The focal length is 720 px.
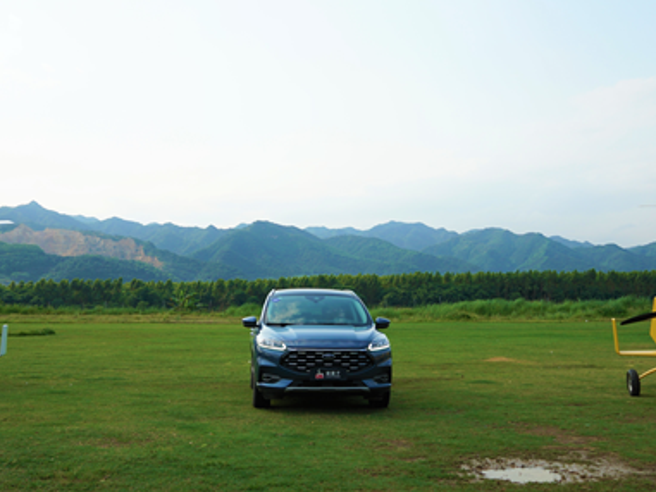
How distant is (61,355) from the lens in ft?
68.0

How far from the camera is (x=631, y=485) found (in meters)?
6.79

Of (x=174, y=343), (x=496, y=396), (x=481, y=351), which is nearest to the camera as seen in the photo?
(x=496, y=396)

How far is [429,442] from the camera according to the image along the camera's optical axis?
851 cm

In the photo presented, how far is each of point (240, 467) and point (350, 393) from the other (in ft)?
12.0

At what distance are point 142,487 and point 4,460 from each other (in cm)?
197

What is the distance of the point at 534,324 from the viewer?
40147 millimetres

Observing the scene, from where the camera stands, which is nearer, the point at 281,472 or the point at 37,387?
the point at 281,472

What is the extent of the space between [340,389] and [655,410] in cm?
481

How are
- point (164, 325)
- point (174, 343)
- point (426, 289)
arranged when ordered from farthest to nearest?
point (426, 289) > point (164, 325) > point (174, 343)

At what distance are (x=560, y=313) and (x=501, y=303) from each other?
5.84m

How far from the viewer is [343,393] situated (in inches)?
420

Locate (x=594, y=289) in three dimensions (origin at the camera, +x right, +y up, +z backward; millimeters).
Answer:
(28398, -4660, -78730)

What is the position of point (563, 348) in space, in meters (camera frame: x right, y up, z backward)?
(7.25, -3.15, -22.80)

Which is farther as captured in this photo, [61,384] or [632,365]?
[632,365]

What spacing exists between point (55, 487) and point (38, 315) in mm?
53640

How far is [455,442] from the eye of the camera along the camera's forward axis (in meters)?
8.52

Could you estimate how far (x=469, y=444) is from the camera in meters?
8.43

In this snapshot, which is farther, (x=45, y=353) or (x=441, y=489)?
(x=45, y=353)

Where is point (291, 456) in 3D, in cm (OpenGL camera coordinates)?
(-39, -222, -772)

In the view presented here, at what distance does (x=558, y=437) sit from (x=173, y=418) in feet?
16.4

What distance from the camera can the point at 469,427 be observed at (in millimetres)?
9506

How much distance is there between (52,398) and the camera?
12.1 metres
